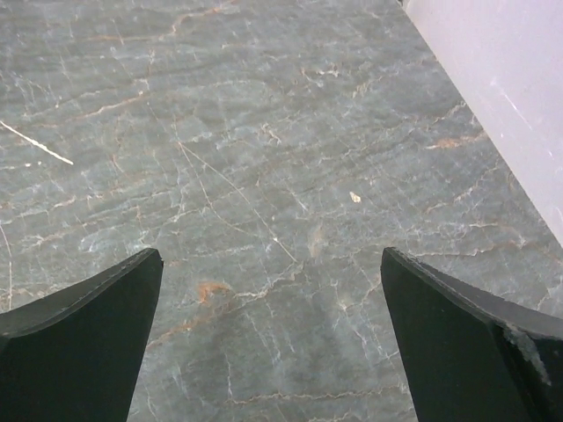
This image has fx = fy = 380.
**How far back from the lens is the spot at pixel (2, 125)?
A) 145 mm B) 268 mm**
B) 268 mm

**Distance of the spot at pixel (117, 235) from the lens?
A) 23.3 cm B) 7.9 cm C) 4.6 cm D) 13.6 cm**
A) 23.3 cm

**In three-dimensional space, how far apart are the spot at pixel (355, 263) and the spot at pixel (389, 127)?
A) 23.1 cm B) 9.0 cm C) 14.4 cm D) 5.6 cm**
C) 14.4 cm

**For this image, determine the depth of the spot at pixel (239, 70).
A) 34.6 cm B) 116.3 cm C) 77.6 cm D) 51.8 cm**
A) 34.6 cm

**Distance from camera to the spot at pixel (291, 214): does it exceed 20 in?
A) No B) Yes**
A) No

